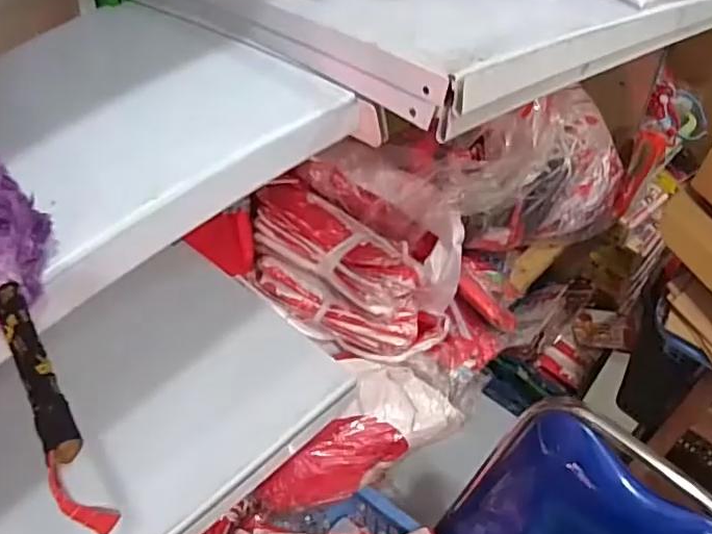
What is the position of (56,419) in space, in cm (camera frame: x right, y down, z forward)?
(-12.9, 6.2, 24.8)

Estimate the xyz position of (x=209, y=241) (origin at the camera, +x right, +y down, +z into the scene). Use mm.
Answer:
(-190, -36, 826)

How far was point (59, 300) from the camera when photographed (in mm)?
344

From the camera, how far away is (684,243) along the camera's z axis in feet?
2.883

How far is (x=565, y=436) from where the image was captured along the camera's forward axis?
73.1 cm

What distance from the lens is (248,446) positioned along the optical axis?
625 millimetres

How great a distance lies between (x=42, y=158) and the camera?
413 mm

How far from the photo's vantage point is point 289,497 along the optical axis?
0.742m

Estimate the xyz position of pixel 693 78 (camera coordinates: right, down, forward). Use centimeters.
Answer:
(76.8, -46.5, 128.8)

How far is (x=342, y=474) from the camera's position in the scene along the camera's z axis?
2.468 feet

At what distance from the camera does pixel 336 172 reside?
33.84 inches

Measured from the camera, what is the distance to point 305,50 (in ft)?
1.613
